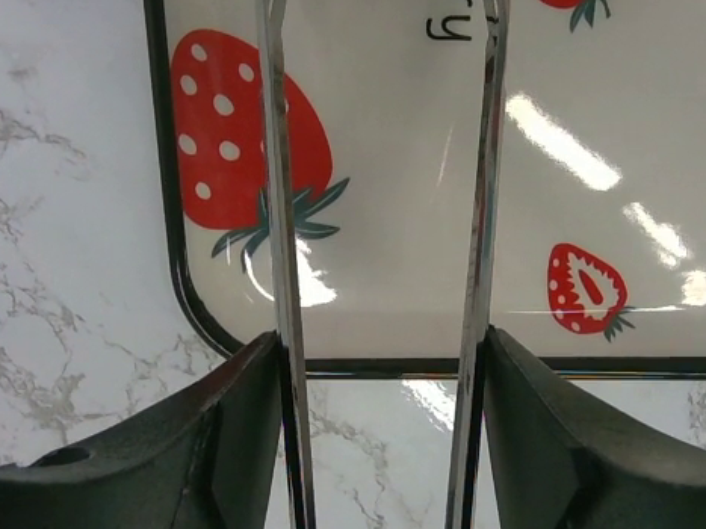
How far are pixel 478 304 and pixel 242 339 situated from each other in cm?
9.3

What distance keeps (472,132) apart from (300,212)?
0.071m

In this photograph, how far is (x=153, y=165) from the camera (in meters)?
0.231

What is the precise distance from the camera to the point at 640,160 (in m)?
0.215

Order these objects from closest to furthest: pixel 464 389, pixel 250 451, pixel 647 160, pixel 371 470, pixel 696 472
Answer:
pixel 696 472 → pixel 250 451 → pixel 647 160 → pixel 464 389 → pixel 371 470

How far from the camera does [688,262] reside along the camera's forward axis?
22.4 cm

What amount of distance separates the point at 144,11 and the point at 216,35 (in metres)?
0.029

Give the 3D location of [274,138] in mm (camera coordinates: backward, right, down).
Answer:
(-222, -29, -47)

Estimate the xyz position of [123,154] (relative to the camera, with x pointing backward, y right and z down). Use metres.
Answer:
(-0.231, -0.087, -0.042)

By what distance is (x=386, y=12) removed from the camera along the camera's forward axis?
208mm

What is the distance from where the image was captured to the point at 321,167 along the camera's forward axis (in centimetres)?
22.4

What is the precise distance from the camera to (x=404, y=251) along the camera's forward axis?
0.754 ft

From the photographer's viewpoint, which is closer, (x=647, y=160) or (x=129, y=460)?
(x=129, y=460)

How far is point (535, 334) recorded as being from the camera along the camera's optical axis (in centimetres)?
23.4

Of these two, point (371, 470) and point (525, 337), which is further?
point (371, 470)

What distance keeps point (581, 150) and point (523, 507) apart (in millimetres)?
153

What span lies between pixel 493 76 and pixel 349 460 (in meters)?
0.170

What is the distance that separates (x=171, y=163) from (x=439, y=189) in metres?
0.098

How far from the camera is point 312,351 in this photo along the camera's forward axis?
0.781 ft

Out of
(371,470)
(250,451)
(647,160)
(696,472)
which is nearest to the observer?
(696,472)

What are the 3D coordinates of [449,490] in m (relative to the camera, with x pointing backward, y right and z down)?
(-0.261, 0.043, 0.101)

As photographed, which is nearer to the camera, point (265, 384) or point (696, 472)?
point (696, 472)

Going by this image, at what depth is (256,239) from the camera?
0.233 m
